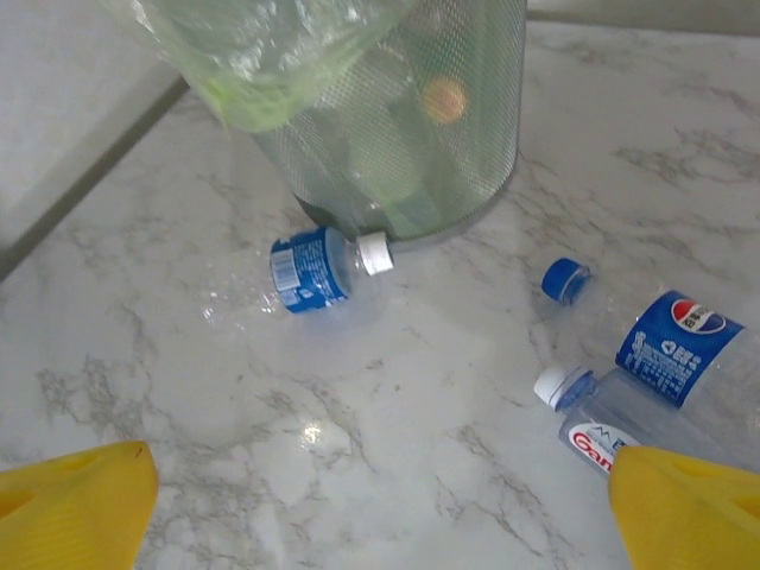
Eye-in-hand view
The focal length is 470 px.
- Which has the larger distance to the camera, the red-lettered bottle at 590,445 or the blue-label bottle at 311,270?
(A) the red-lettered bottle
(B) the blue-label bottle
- B
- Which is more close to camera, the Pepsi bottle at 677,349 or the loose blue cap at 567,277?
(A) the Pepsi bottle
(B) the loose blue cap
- A
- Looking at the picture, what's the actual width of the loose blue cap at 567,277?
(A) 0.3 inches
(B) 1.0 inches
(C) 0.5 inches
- B
